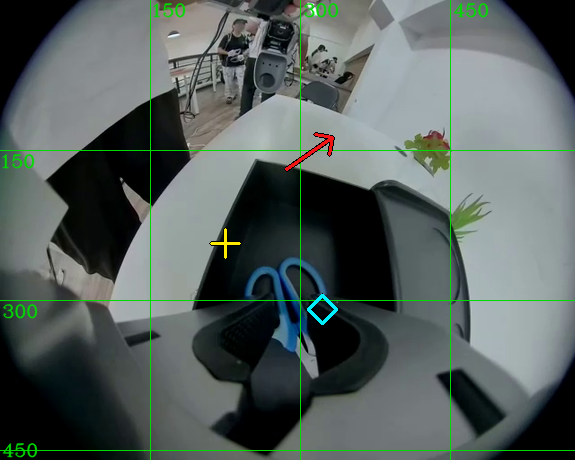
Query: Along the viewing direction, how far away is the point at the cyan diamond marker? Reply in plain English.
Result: Measured from the camera, the point at the cyan diamond marker is 8.9 centimetres away.
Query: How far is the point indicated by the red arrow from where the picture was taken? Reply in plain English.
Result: The distance from the camera to the point indicated by the red arrow comes out to 26.8 centimetres.
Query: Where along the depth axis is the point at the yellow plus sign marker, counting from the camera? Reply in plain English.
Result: The scene depth at the point at the yellow plus sign marker is 8.9 centimetres.
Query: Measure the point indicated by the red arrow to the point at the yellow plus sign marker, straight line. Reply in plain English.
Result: Between the point indicated by the red arrow and the point at the yellow plus sign marker, the distance is 31.6 centimetres.
